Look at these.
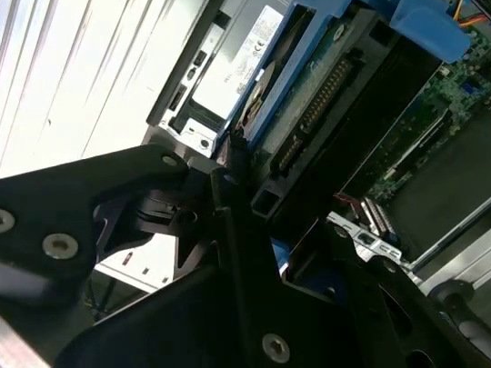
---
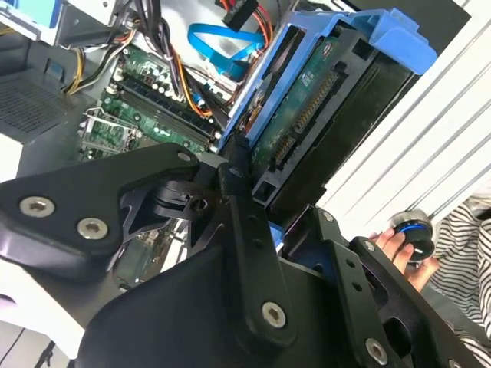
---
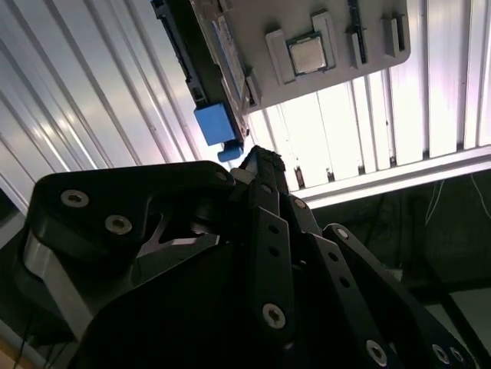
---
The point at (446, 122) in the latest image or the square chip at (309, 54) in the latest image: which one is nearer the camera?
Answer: The square chip at (309, 54) in the latest image.
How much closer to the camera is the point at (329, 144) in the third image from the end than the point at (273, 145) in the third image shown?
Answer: 26.8 cm.
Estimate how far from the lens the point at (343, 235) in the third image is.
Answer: 12.2 cm.
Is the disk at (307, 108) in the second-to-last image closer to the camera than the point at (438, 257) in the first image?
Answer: Yes.
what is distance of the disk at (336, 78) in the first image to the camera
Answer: 11.2 cm.
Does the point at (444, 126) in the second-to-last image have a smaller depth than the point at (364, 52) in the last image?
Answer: No.
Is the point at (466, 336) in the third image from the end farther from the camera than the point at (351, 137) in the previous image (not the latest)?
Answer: Yes.
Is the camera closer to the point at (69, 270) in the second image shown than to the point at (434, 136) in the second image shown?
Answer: Yes.
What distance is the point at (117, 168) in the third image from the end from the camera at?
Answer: 9.8 cm.
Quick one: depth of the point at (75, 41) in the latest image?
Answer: 32.9 cm.
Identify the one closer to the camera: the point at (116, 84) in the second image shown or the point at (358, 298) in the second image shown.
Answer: The point at (358, 298) in the second image shown.
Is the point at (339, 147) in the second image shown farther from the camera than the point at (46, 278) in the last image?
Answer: Yes.
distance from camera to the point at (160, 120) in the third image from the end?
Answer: 33.2 cm.
